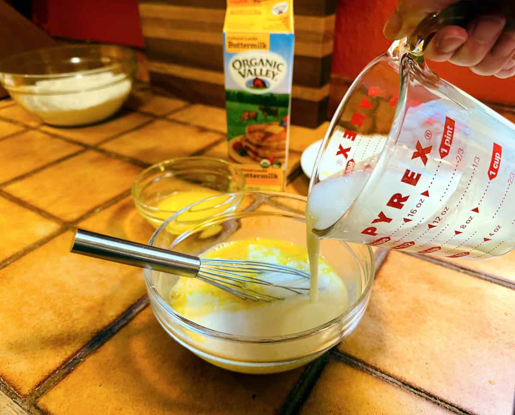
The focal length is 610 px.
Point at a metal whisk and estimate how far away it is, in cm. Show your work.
Location: (187, 266)
Edges: (74, 241), (307, 289)
Span in pixels = sqrt((307 - 74)^2 + (289 - 241)^2) = 238 px
Real span: about 19.6 cm
Distance from the camera = focal length * real span / span in pixels = 610 * 19.6 / 238 = 50.2 cm
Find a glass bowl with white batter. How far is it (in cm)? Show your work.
Location: (251, 319)
Edges: (146, 284), (370, 290)
Span in pixels = sqrt((370 - 146)^2 + (290 - 284)^2) = 224 px
Real span: about 19.9 cm
Distance from the camera = focal length * real span / span in pixels = 610 * 19.9 / 224 = 54.2 cm
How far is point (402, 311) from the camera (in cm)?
56.7
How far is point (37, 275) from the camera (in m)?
0.610
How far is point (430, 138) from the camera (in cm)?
43.1
